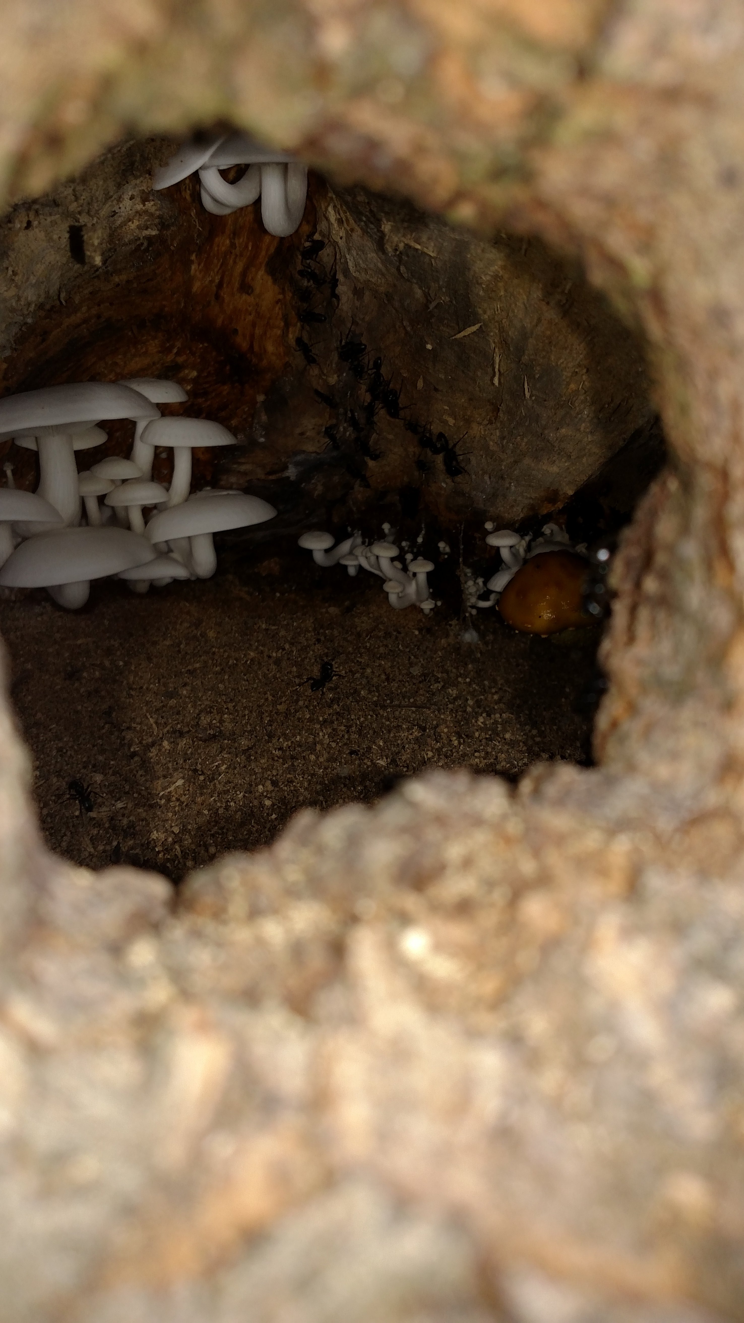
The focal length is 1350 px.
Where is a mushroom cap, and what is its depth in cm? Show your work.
Pixel: (208, 516)
Endpoints: (147, 527), (272, 506)
Apparent size = sqrt((272 - 147)**2 + (527 - 506)**2) = 127 px
True size ~ 3.5 cm
Depth = focal length * true size / apparent size = 1350 * 3.5 / 127 = 37.2 cm
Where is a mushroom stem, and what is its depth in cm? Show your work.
Pixel: (58, 474)
Endpoints: (45, 429), (69, 524)
Apparent size = sqrt((69 - 45)**2 + (524 - 429)**2) = 98 px
True size ~ 2.7 cm
Depth = focal length * true size / apparent size = 1350 * 2.7 / 98 = 37.2 cm
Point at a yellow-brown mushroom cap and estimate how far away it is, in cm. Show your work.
Pixel: (546, 594)
Endpoints: (507, 623), (585, 561)
Apparent size = sqrt((585 - 507)**2 + (623 - 561)**2) = 100 px
True size ~ 2.8 cm
Depth = focal length * true size / apparent size = 1350 * 2.8 / 100 = 37.8 cm
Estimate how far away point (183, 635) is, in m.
0.388
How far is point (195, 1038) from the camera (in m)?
0.188
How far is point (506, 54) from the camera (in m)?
0.196
